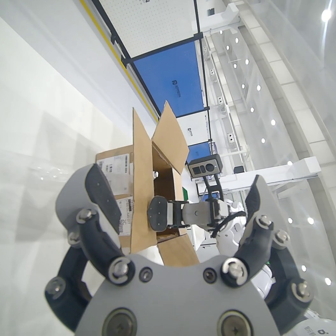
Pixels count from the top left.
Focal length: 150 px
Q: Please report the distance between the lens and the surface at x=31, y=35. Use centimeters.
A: 92
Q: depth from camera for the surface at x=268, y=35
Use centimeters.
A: 475
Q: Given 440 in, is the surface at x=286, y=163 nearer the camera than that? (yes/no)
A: Yes
